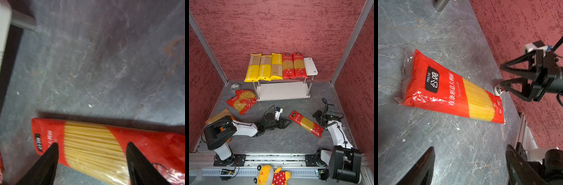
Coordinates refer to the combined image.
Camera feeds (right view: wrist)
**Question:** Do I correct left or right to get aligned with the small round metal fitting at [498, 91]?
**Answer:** Right.

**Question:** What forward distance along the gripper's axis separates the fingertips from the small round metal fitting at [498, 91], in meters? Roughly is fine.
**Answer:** Approximately 0.29 m.

